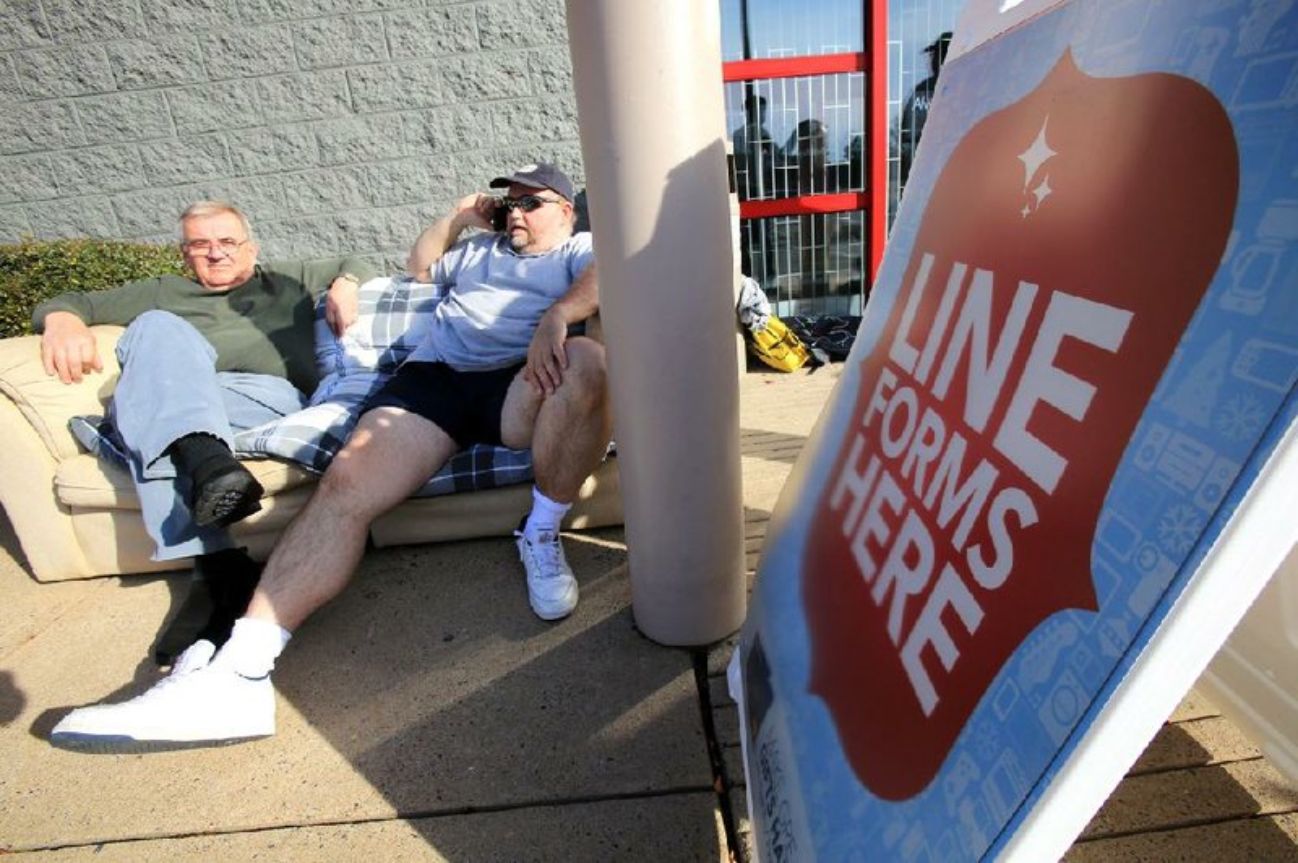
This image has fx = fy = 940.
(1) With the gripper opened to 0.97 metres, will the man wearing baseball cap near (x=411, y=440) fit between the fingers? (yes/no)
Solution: yes
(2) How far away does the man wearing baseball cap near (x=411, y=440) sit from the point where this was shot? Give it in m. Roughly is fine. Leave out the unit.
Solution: 2.0
